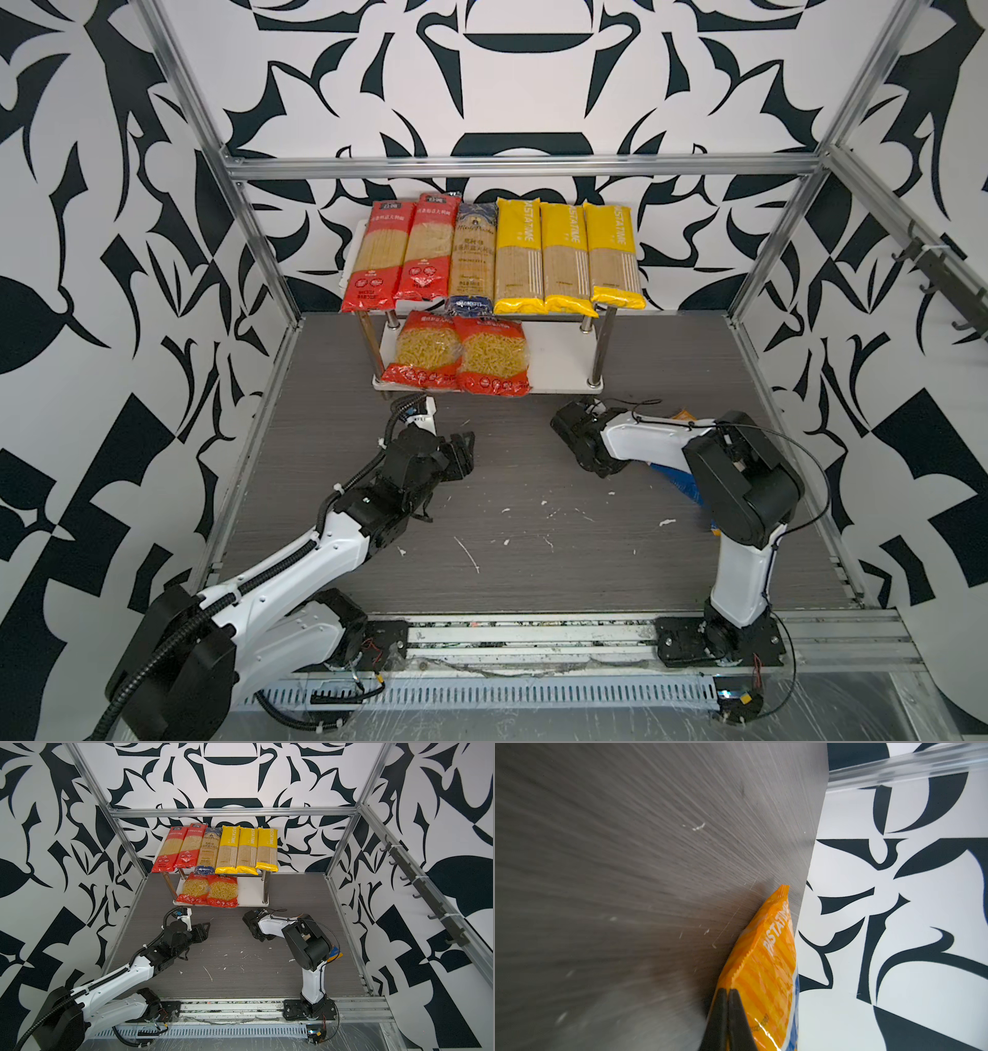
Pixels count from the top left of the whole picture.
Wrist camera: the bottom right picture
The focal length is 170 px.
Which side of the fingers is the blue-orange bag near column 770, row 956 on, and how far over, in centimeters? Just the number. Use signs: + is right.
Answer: +2.9
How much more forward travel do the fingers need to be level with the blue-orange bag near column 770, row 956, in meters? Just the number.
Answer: 0.042
